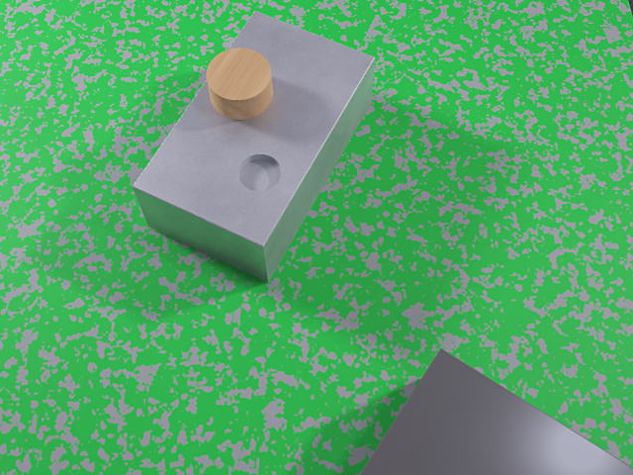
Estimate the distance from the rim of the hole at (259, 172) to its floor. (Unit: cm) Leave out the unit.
0.5
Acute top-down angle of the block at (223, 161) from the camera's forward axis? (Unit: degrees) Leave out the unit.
27
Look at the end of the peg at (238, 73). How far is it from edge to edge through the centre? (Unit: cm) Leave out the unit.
3.6
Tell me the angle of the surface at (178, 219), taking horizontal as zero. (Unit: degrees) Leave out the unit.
90
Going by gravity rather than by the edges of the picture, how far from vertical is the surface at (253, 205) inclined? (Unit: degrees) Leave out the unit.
90
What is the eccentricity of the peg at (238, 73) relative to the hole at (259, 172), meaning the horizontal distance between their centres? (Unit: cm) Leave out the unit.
5.4
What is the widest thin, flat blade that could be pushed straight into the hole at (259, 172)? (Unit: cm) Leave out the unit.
2.4
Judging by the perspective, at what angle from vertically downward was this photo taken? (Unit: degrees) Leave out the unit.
26
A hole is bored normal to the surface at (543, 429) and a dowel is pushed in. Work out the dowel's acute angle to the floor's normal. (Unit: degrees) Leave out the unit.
0
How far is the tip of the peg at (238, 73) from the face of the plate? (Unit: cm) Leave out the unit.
1.8
